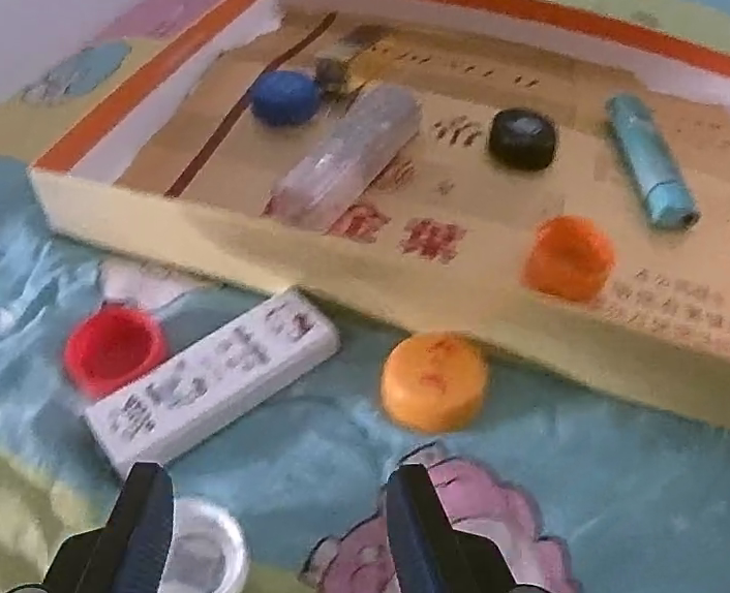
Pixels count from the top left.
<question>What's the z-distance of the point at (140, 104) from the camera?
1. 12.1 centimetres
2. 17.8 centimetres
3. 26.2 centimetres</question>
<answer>3</answer>
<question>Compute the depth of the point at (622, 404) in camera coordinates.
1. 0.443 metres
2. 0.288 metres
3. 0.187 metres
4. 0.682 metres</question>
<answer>3</answer>
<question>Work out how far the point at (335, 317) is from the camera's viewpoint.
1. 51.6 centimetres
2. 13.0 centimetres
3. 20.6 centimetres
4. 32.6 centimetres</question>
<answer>3</answer>
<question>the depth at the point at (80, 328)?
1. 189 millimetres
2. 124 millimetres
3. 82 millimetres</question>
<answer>1</answer>
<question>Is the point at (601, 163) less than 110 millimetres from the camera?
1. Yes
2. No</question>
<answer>2</answer>
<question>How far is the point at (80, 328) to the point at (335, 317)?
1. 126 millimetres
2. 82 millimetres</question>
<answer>2</answer>
